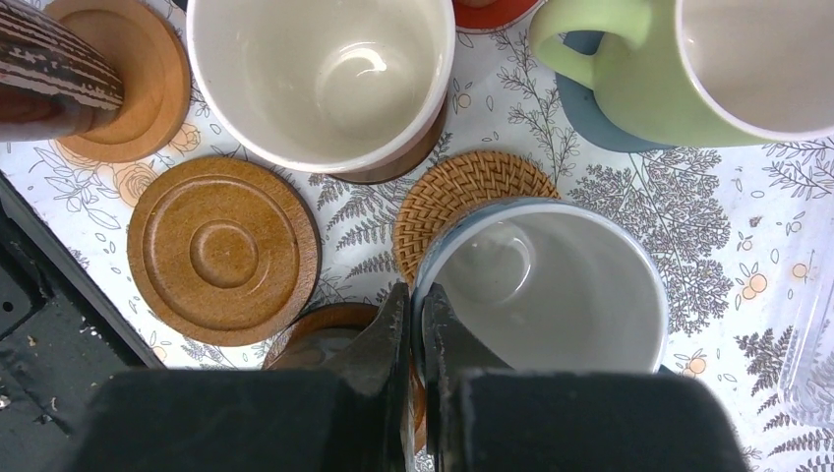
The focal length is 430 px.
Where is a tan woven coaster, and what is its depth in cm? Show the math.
Location: (482, 176)
Edge pixels: (393, 242), (529, 162)
Span in pixels = sqrt((529 - 393)**2 + (242 - 162)**2) = 158 px
Real span ~ 8.7 cm
Distance from the camera = focal length * real span / span in pixels = 430 * 8.7 / 158 = 23.7 cm
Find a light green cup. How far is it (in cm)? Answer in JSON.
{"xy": [716, 51], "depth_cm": 21.6}
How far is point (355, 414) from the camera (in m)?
0.041
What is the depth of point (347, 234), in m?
0.248
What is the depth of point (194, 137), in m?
0.241
